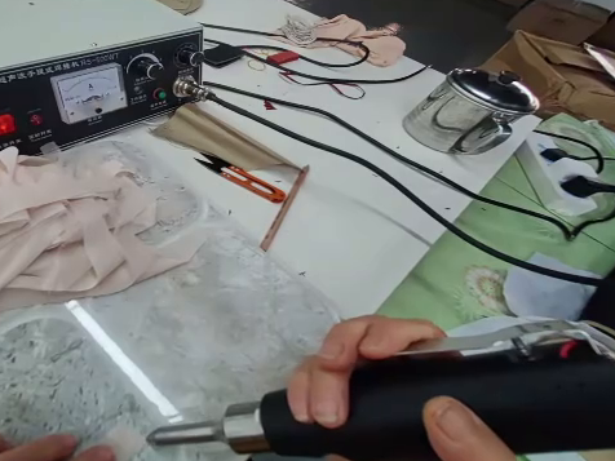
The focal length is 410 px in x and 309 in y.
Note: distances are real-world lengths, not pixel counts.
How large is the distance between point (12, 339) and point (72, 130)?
215 mm

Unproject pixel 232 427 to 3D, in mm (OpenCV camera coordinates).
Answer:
(-42, 125, 237)

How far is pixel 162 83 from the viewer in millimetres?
358

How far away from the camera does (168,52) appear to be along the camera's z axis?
33.7cm

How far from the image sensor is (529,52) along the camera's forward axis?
1.124 meters

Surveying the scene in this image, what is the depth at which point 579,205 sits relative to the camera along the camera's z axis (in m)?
0.719

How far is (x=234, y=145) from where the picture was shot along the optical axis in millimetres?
416

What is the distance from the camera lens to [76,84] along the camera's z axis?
274mm

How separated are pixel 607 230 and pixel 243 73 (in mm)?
610

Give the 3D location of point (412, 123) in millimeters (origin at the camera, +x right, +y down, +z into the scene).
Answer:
(139, -193, 581)

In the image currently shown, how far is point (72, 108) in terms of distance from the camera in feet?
0.937

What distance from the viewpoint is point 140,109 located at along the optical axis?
361mm

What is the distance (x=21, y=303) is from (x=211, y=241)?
14.9 cm

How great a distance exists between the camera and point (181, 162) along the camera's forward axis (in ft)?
1.257

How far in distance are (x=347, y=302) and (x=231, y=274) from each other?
9.8 centimetres

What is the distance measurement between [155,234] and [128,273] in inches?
2.05

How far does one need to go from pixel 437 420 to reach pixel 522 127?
0.702m

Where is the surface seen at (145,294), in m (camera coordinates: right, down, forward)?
(-0.117, 0.062, 0.296)
